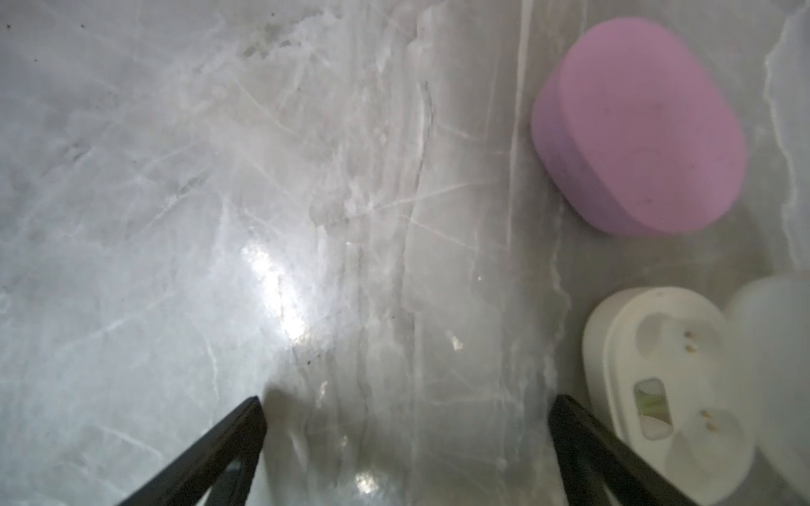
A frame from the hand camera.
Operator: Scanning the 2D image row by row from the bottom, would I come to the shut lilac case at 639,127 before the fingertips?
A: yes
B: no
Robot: B
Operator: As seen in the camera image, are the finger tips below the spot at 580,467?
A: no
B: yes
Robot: A
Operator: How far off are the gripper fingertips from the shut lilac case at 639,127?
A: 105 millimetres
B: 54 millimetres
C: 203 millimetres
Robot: A
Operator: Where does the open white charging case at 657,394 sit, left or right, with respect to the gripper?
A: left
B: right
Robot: B
